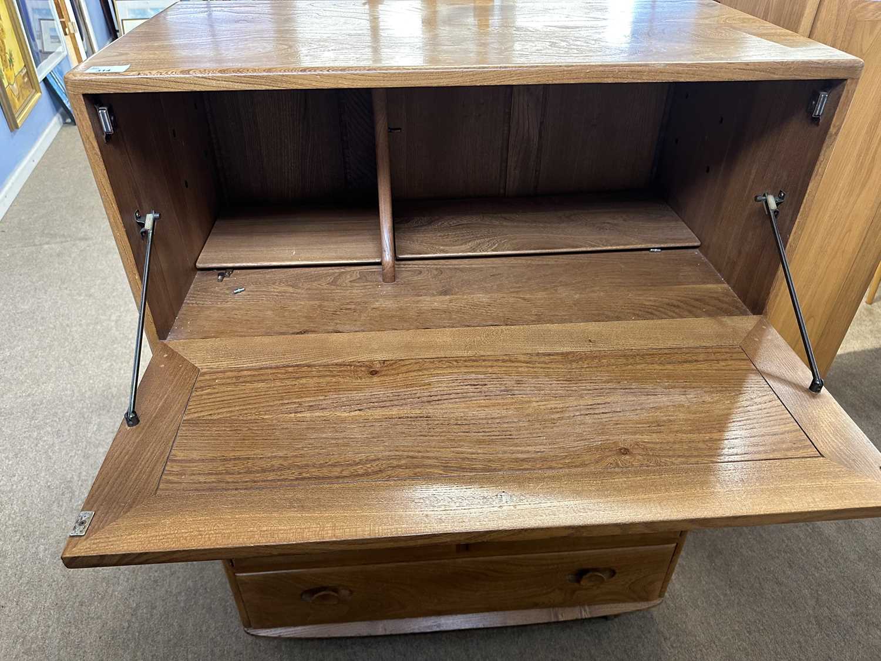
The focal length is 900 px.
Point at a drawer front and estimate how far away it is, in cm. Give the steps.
Position in the image: (454, 586)
Edges: (243, 600), (666, 569)
Apparent size = √((666 − 243)² + (600 − 569)²) = 424 px
Actual size ≈ 70.9 cm
Depth = focal length × actual size ÷ apparent size = 900 × 70.9 ÷ 424 = 150.5 cm
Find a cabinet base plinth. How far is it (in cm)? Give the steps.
Position in the image: (453, 620)
Edges: (248, 631), (661, 599)
Apparent size = √((661 − 248)² + (631 − 599)²) = 414 px
Actual size ≈ 73.1 cm
Depth = focal length × actual size ÷ apparent size = 900 × 73.1 ÷ 414 = 158.9 cm
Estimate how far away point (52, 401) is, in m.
2.146
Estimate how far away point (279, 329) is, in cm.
139.0
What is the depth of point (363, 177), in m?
1.702
